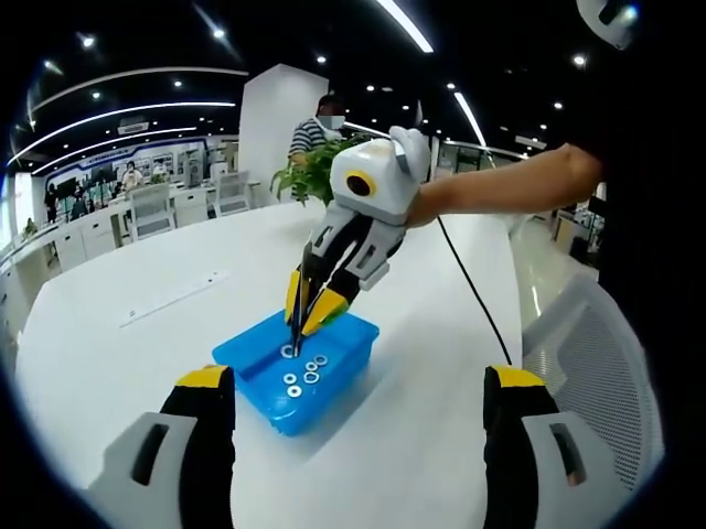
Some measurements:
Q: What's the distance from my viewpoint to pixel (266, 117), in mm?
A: 2708 millimetres.
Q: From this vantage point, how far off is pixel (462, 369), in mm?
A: 278 millimetres.
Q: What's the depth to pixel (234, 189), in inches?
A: 96.7 inches.
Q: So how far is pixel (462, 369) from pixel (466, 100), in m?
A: 4.872 metres.
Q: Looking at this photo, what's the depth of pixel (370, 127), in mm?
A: 4848 millimetres.
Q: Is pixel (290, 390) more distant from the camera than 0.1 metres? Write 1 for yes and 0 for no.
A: 1
